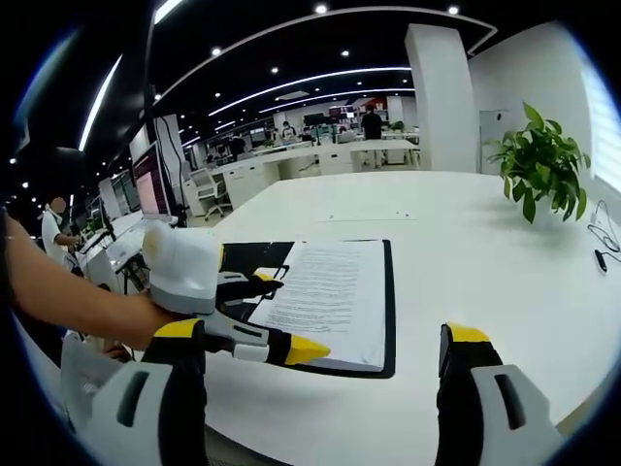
At what distance from the camera does the page at (330, 290) appear?
339 millimeters
At what distance from the camera does the point at (369, 163) appear?
4546 millimeters
At what distance from the camera does the point at (305, 231) appear?
570 millimeters
